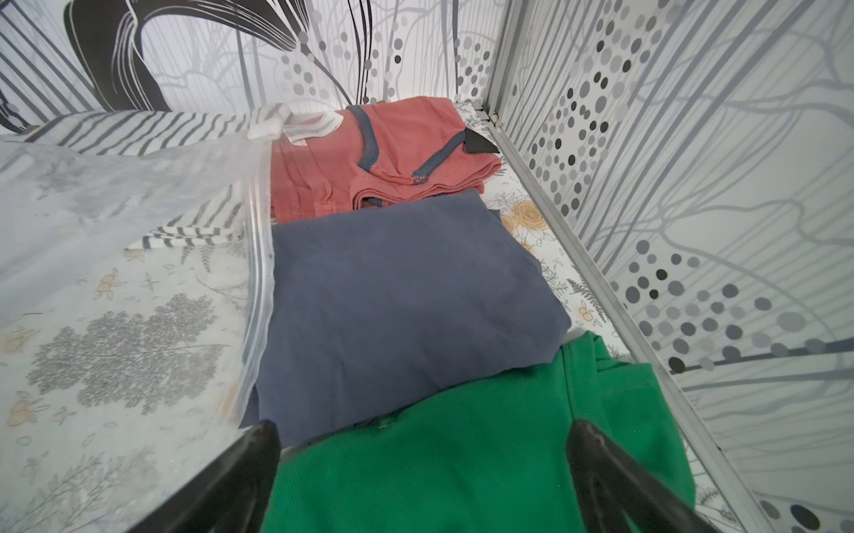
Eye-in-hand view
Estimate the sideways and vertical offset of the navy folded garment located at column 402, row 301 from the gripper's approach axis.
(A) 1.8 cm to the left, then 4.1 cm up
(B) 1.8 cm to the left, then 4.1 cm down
(B)
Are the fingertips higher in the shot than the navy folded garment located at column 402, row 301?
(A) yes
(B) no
(B)
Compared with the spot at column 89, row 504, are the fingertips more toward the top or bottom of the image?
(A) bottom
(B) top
(B)
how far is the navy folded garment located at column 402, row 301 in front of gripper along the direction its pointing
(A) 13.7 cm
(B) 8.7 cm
(A)
